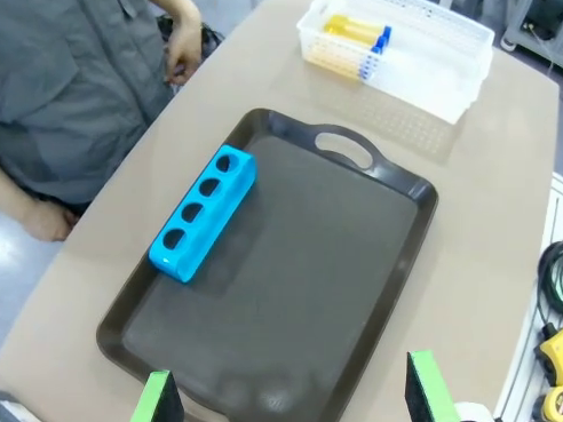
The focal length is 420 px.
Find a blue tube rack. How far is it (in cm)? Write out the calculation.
Location: (196, 224)
Edge pixels: (164, 272), (243, 151)
Apparent size = √((243 − 164)² + (272 − 151)²) = 145 px
Physical size ≈ 17.4 cm
Distance = focal length × physical size / apparent size = 420 × 17.4 / 145 = 50.4 cm
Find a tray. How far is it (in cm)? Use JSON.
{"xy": [267, 341], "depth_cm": 47.1}
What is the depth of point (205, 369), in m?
0.463
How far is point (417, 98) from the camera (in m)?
0.571
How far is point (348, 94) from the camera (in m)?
0.602
